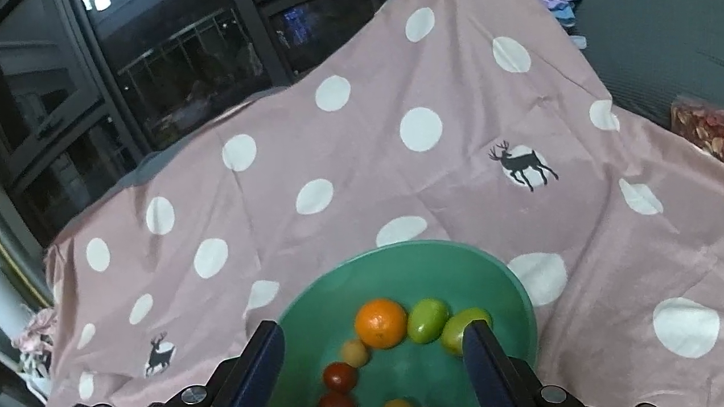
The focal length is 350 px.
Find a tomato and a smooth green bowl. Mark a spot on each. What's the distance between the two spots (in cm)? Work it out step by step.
Tomato: at (338, 375), depth: about 28.5 cm
Smooth green bowl: at (458, 275), depth: about 28.7 cm
Gap across the image: about 13.4 cm
Depth gap = 28.7 - 28.5 = 0.2 cm
Total distance = sqrt(gap across the image^2 + depth gap^2) = sqrt(13.4^2 + 0.2^2) = 13.4 cm
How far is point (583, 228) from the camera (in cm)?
34.3
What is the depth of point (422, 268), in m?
0.303
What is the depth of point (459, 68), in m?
0.488
